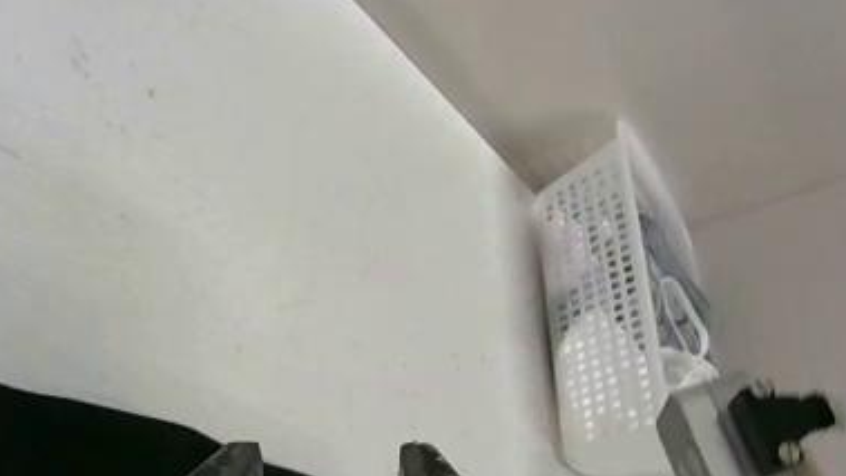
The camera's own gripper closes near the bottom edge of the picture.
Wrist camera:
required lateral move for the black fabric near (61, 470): left
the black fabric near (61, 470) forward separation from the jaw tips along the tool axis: 89 mm
